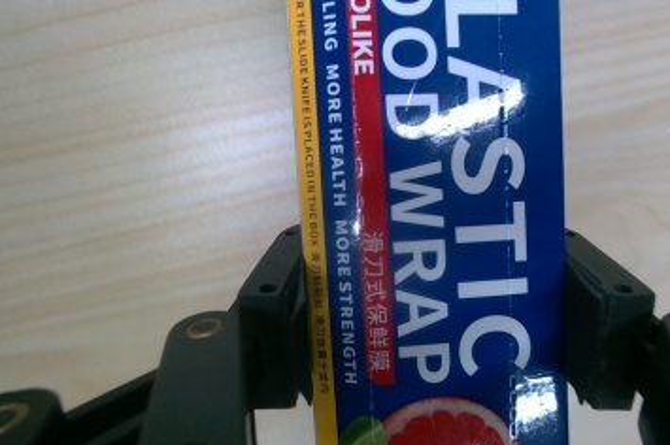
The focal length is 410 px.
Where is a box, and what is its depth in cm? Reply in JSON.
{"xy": [427, 115], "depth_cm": 8.0}
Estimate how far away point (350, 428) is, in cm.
8.1
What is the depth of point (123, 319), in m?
0.135
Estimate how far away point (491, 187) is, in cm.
8.1
